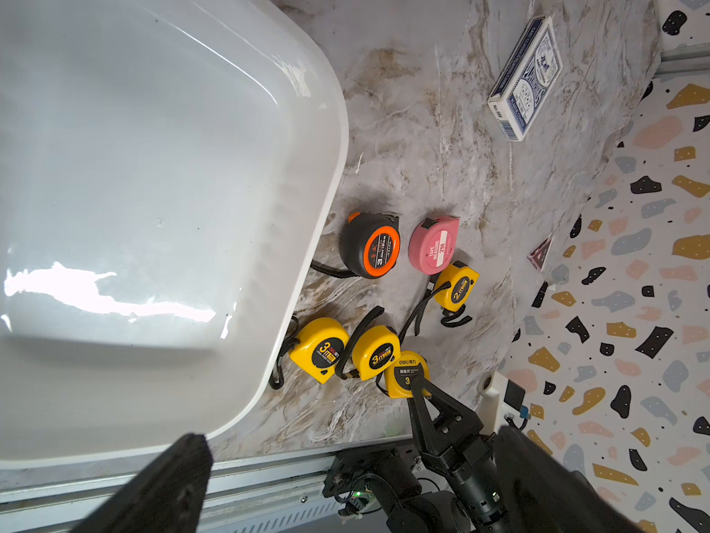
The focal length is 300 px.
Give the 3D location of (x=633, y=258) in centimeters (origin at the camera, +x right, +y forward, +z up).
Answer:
(49.8, 53.8, 1.3)

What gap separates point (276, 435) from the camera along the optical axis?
32.6cm

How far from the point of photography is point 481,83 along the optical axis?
31.7 centimetres

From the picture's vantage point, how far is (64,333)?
188 mm

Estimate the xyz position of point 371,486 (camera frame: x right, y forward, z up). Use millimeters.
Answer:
(24, 424, -300)

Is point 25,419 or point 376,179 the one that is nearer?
point 25,419

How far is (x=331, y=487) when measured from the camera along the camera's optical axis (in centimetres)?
39.9

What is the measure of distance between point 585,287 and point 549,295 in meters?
0.063

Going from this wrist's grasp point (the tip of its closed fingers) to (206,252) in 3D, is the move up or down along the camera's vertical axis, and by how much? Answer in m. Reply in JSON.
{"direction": "up", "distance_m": 0.063}

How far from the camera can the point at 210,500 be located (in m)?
0.305

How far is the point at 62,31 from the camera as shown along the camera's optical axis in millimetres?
150

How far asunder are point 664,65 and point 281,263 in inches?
30.23

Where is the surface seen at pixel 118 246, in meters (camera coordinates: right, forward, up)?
(-0.151, 0.190, 0.012)

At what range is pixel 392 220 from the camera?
0.896 ft

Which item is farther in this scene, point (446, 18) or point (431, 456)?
point (431, 456)

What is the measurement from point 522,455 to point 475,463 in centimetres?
28.0

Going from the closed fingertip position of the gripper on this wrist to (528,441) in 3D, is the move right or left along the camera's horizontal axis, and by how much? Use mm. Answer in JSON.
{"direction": "right", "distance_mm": 50}

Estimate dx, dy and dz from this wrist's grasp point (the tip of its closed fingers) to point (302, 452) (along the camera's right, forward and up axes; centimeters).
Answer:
(-6.4, 26.4, -15.9)

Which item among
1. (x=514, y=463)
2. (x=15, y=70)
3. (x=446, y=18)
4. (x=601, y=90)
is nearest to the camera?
(x=514, y=463)

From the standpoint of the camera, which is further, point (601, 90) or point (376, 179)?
point (601, 90)

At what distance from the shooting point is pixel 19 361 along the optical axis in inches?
6.84

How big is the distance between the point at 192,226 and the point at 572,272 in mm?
673

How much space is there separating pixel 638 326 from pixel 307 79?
64.5 centimetres

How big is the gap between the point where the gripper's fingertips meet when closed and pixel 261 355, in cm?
13.9

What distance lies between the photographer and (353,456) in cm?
40.2

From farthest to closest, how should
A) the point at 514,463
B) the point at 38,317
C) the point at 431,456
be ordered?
the point at 431,456 > the point at 38,317 > the point at 514,463

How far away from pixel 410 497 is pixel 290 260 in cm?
36.4
